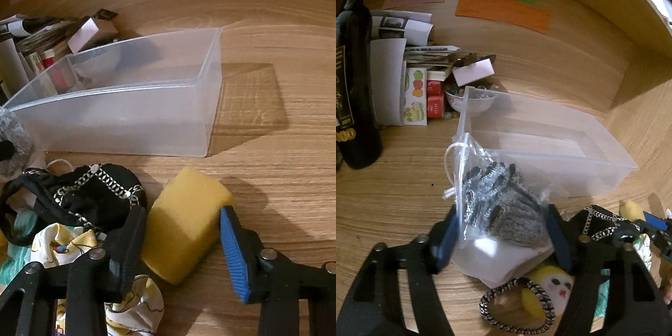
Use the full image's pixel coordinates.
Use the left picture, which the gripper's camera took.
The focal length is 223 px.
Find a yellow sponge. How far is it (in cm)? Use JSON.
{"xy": [187, 226], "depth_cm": 11.0}
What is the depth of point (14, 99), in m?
0.221
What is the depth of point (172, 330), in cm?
9.3
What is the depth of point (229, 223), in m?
0.098
